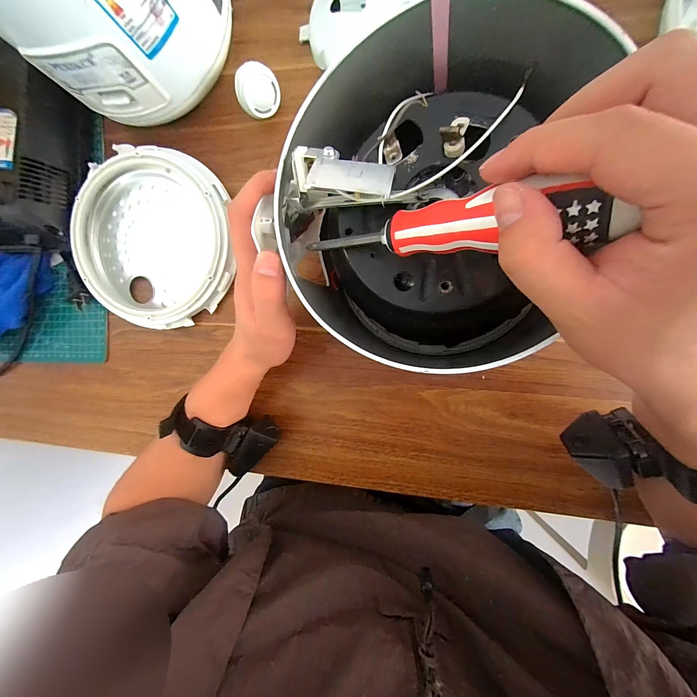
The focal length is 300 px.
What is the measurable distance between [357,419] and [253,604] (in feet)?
0.578

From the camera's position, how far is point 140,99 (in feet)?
0.987

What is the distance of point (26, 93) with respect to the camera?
32.7 centimetres

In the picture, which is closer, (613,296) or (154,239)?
(613,296)

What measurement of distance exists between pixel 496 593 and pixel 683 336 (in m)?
0.217

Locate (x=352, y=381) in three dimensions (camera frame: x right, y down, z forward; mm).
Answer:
(4, 37, 332)

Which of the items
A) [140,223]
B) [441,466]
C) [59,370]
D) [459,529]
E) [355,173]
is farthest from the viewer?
[59,370]

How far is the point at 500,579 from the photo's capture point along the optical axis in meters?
0.222

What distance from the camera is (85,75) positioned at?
0.272 metres

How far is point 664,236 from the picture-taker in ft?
0.309

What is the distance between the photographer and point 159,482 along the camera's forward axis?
0.966ft

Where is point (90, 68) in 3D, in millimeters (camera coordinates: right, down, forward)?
(-231, -251, 264)

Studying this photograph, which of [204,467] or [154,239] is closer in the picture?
[204,467]

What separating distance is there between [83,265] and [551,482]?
0.573 meters

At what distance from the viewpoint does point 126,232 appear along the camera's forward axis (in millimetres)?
359

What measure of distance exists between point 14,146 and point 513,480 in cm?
65.3

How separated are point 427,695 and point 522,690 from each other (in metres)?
0.065

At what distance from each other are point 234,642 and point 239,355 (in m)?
0.192

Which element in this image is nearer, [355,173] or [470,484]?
[355,173]

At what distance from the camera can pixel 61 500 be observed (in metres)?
0.605

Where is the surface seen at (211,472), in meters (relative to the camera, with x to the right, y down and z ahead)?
(-0.145, 0.131, 0.313)

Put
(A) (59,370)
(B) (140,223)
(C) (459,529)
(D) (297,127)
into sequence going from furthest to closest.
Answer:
(A) (59,370)
(B) (140,223)
(C) (459,529)
(D) (297,127)

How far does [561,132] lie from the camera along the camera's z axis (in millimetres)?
102
